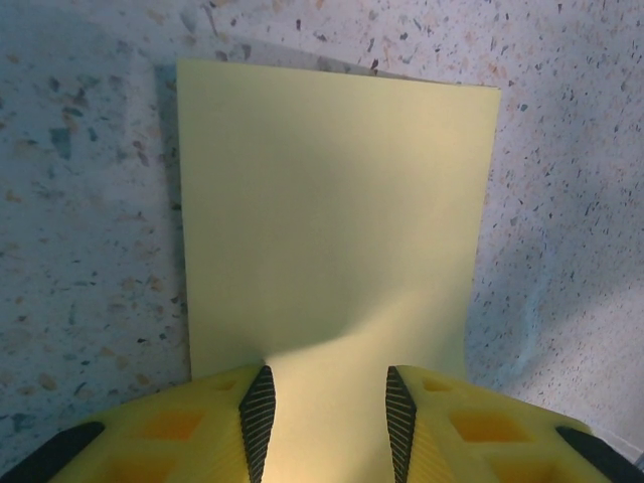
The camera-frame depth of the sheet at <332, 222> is nine centimetres.
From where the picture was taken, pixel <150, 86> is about six centimetres away.
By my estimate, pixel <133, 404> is seven centimetres from the camera.
